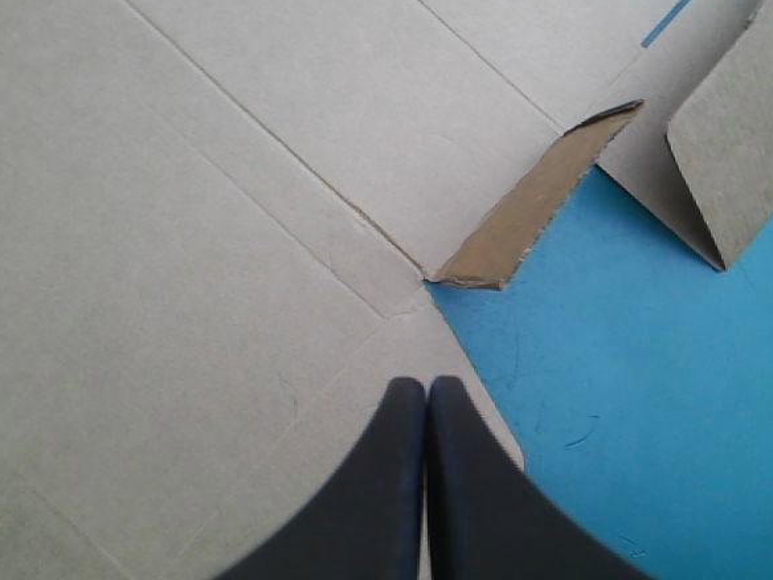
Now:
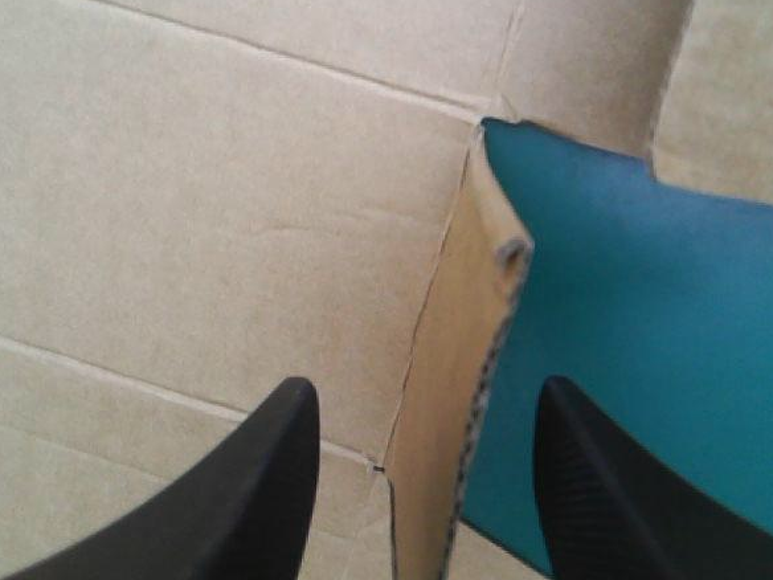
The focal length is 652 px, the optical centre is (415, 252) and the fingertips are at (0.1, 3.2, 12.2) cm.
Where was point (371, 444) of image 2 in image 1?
[430, 265]
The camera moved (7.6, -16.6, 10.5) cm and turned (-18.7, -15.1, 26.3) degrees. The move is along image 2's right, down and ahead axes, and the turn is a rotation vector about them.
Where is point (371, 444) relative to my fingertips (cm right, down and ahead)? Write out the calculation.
Same point in image 1: (430, 265)
Lens distortion: small
Without the rotation = (430, 265) rotated by (18.7, 15.1, -26.3) degrees = (561, -3)
Disparity in y = -3 - 444 = -447 px
Pixels from centre = -3 - 252 = -255 px
Depth = (focal length × move down - pixels from centre × move ahead) / disparity = (652 × (-16.6) - (-255) × 10.5) / (-447) = (-10823.2 - (-2677.5)) / (-447) = -8145.7 / (-447) = 18.2 cm
Right of the camera = (x - centre x) × depth / focal length = (371 - 415) × 18.2 / 652 = -1.2 cm
Down from the camera = (y - centre y) × depth / focal length = (444 - 252) × 18.2 / 652 = 5.4 cm
From the fingertips = (right, down, depth) - fingertips = (-1.2, 5.4, 18.2) - (0.1, 3.2, 12.2) = (-1.3, 2.2, 6.0) cm
Between the fingers? no
